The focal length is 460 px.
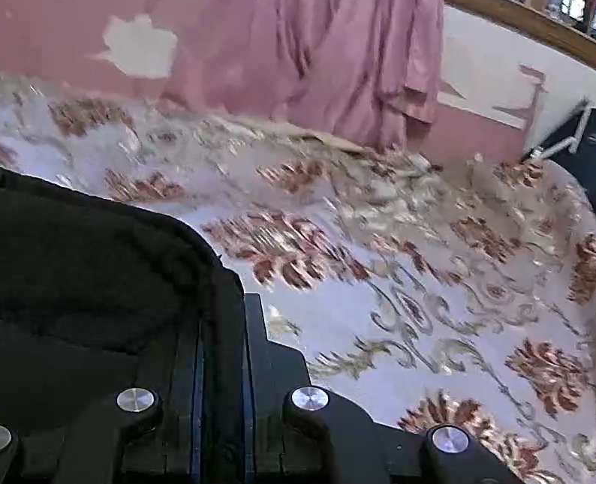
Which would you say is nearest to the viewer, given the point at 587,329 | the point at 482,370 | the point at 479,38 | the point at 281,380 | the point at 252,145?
the point at 281,380

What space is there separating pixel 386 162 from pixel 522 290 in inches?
17.24

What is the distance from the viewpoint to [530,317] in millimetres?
730

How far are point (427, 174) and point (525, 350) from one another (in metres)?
0.57

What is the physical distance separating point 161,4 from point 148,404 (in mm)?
1213

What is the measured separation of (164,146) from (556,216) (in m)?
0.84

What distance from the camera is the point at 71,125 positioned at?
0.80 meters

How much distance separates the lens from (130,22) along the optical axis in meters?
1.07

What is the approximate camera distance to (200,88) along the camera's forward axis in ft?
3.70

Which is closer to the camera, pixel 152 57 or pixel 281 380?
pixel 281 380

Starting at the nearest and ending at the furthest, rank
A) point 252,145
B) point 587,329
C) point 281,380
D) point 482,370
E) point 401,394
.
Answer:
point 281,380, point 401,394, point 482,370, point 587,329, point 252,145

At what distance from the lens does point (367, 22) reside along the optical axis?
1.03 m

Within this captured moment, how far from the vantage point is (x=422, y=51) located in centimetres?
105.8

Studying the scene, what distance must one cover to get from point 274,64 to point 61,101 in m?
0.52

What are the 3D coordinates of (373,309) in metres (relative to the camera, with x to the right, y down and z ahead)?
(0.083, 0.074, 0.499)

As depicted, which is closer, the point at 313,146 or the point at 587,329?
the point at 587,329

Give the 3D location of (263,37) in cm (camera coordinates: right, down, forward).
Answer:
(-7.1, -48.9, 104.1)

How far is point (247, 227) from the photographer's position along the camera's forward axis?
535 millimetres

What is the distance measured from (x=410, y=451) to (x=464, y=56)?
1255mm

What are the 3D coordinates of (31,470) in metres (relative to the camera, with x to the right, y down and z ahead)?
(-0.040, 0.038, 0.058)

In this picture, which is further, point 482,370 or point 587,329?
point 587,329

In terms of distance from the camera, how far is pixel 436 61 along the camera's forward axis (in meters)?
1.08

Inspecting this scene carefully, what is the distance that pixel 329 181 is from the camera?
821 mm
